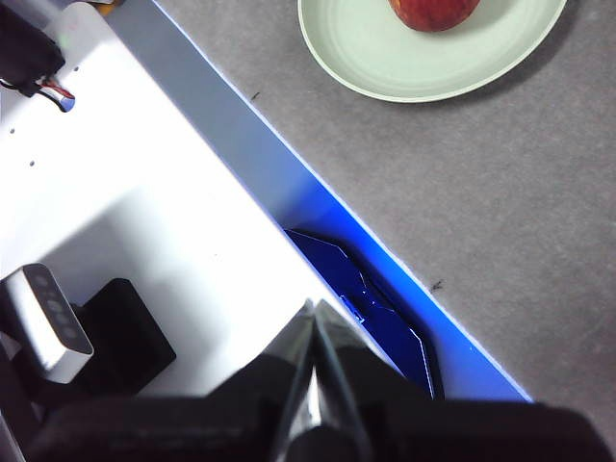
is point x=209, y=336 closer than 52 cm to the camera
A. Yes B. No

A

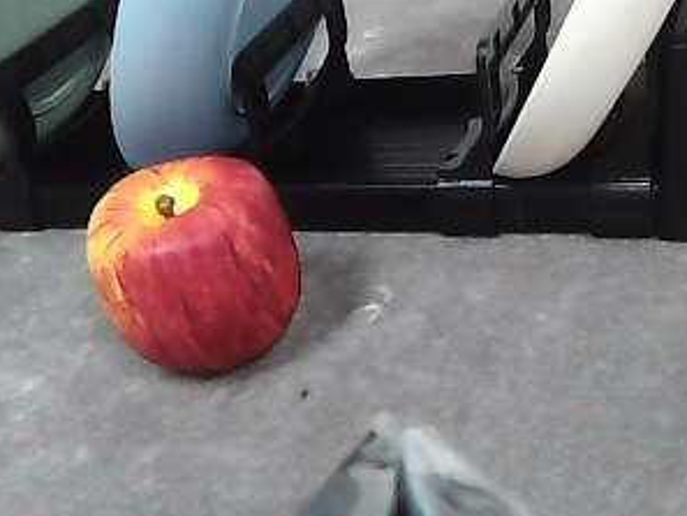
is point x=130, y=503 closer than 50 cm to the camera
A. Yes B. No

A

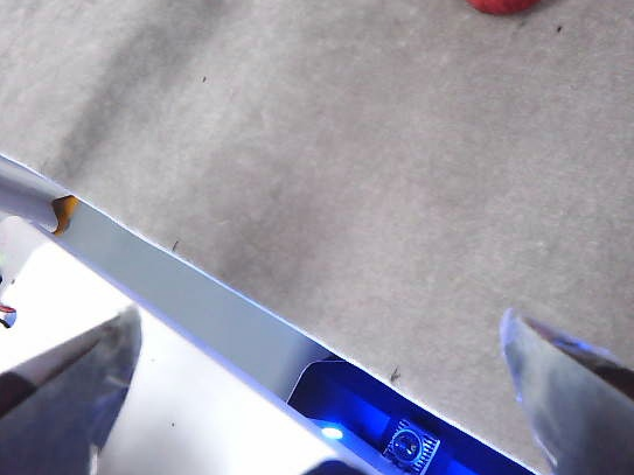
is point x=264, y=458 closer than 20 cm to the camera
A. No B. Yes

A

